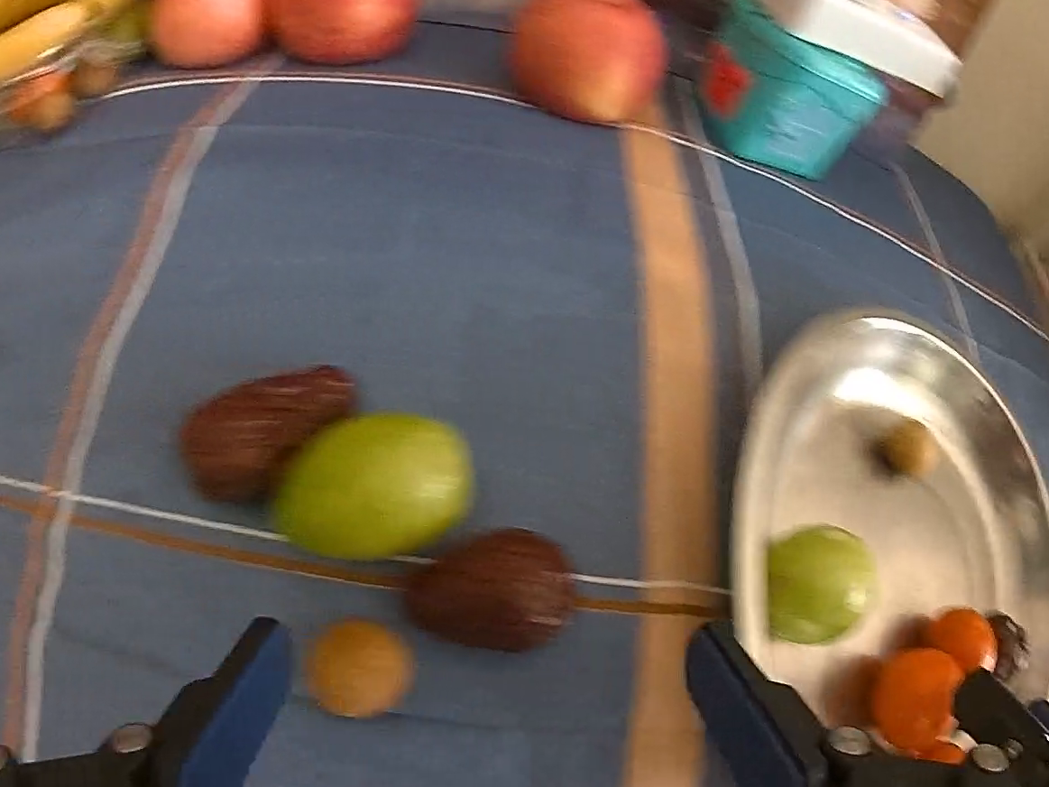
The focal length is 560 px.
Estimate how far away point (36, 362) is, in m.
0.152
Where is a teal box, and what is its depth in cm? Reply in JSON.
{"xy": [787, 105], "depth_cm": 19.9}
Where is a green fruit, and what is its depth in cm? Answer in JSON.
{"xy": [381, 483], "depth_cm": 12.9}
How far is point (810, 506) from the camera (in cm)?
17.8
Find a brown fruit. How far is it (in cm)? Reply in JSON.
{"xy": [501, 589], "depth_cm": 13.0}
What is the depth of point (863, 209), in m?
0.250
